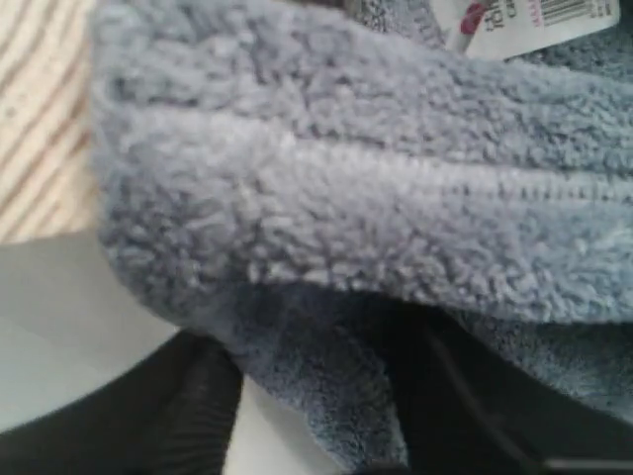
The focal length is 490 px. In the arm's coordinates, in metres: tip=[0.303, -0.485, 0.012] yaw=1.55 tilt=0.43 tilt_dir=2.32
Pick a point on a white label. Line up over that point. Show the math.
White label: pixel (534, 20)
Going straight down, the gripper lands at: (321, 345)
Offset right in the image ≈ 0.057 m
Offset up in the image ≈ 0.082 m
Image right, in the arm's axes = (cos(yaw), sin(yaw)) = (cos(1.55), sin(1.55)) = (0.021, 1.000)
Image up, in the arm's axes = (-sin(yaw), cos(yaw)) = (-1.000, 0.021)
Move = offset right × image right + offset up × image up = 0.057 × (0.021, 1.000) + 0.082 × (-1.000, 0.021) = (-0.081, 0.059) m
New position = tip + move = (0.303, -0.485) + (-0.081, 0.059) = (0.222, -0.426) m
Distance to move = √((-0.081)² + 0.059²) = 0.100 m
Lined up before moving (within 0.02 m)? 0.100 ≥ 0.02, so no
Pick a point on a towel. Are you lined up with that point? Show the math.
Towel: pixel (376, 178)
Going straight down, the gripper lands at: (321, 345)
Offset right in the image ≈ -0.009 m (as if seen from straight overhead; perspective puts the point's pixel right of the landing spot)
Offset up in the image ≈ 0.040 m
Image right, in the arm's axes = (cos(yaw), sin(yaw)) = (cos(1.55), sin(1.55)) = (0.021, 1.000)
Image up, in the arm's axes = (-sin(yaw), cos(yaw)) = (-1.000, 0.021)
Move = offset right × image right + offset up × image up = -0.009 × (0.021, 1.000) + 0.040 × (-1.000, 0.021) = (-0.040, -0.008) m
New position = tip + move = (0.303, -0.485) + (-0.040, -0.008) = (0.263, -0.493) m
Distance to move = √((-0.040)² + (-0.008)²) = 0.041 m
Lined up (within 0.02 m)? 0.041 ≥ 0.02, so no
